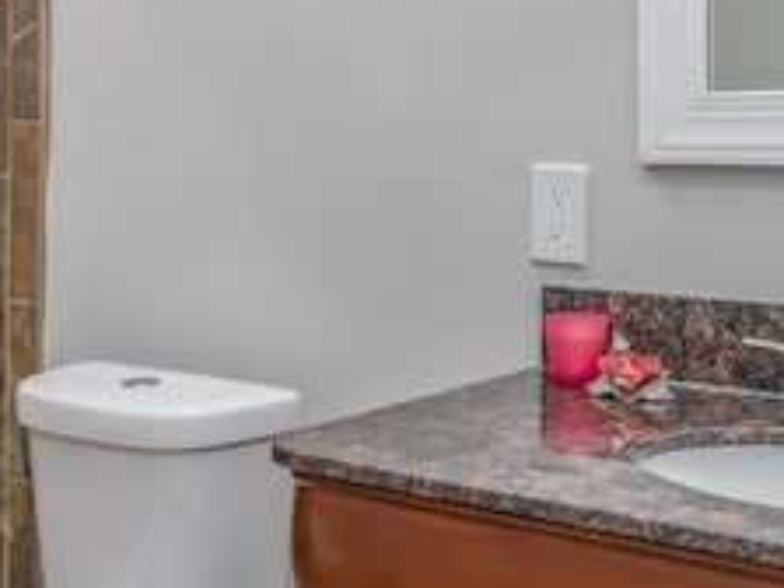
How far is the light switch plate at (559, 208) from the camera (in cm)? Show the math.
Edges: (559, 162), (559, 266)
Real size ≈ 12.6 cm
Size in the image = 266 - 162 = 104 px
Focal length ≈ 1300 px
Distance = focal length × real size / size in the image = 1300 × 12.6 / 104 = 157.5 cm
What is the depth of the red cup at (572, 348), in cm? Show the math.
Edges: (576, 309), (576, 387)
Real size ≈ 8.8 cm
Size in the image = 387 - 309 = 78 px
Distance = focal length × real size / size in the image = 1300 × 8.8 / 78 = 146.7 cm
